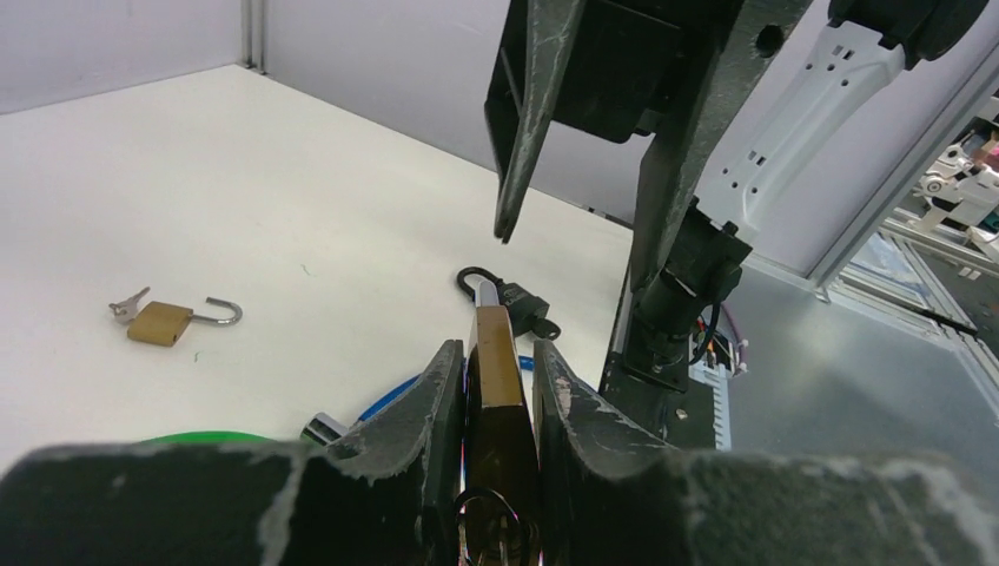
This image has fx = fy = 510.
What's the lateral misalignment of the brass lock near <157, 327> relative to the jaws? Just about 26.3 centimeters left.
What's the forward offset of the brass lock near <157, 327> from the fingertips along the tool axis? Roughly 14.0 centimeters.
